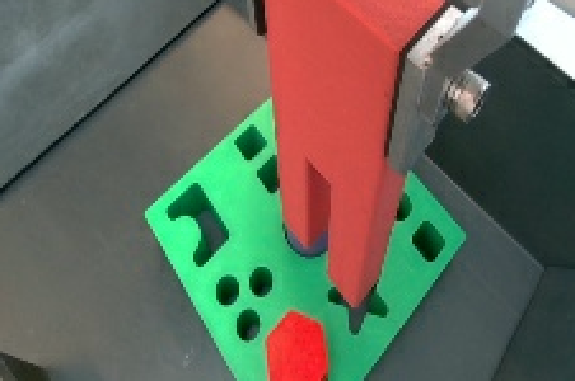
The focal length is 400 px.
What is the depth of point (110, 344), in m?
0.395
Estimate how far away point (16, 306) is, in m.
0.407
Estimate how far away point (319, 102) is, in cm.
15.2
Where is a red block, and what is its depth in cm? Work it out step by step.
Pixel: (296, 349)
Endpoints: (268, 360), (326, 360)
Size in pixels = 326 - 268 = 58 px
Actual size ≈ 4.4 cm
Distance from the camera = focal length × actual size / size in pixels = 400 × 4.4 / 58 = 30.3 cm
